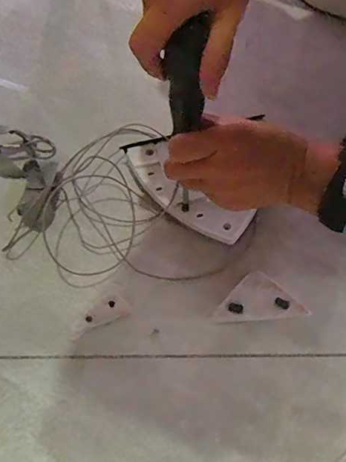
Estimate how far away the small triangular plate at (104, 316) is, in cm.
40.2
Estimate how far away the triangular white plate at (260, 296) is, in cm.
41.6
